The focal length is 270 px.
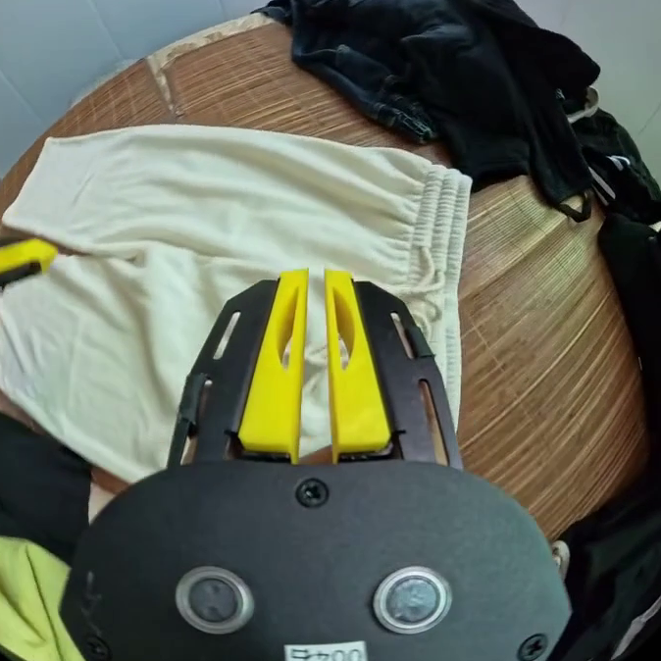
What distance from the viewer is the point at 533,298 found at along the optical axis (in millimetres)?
263

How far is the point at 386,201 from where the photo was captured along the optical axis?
0.25 m

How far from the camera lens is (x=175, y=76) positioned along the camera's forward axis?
344 mm

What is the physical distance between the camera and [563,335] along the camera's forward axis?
25.7 cm

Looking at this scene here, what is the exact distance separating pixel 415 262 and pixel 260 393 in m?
0.22

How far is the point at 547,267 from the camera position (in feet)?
0.88

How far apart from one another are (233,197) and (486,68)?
368 mm

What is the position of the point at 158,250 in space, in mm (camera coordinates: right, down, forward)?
(-189, -82, 254)

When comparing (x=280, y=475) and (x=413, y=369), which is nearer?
(x=280, y=475)

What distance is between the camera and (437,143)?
292 mm

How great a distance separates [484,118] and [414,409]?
386 mm

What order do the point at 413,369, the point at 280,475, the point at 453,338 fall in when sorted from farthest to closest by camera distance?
1. the point at 453,338
2. the point at 413,369
3. the point at 280,475

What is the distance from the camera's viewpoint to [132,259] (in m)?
0.26

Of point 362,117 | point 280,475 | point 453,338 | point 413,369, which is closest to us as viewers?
point 280,475

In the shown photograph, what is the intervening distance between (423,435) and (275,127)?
405 millimetres

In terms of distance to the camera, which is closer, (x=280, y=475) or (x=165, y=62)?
(x=280, y=475)

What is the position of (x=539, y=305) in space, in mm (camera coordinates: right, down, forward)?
(240, -19, 262)

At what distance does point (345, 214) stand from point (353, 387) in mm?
229

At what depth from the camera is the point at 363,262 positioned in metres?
0.25

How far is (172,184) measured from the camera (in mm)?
277

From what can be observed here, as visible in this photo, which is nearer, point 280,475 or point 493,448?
point 280,475

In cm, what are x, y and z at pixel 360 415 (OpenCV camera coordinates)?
(0.8, 2.2, 7.0)

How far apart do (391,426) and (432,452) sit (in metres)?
0.01
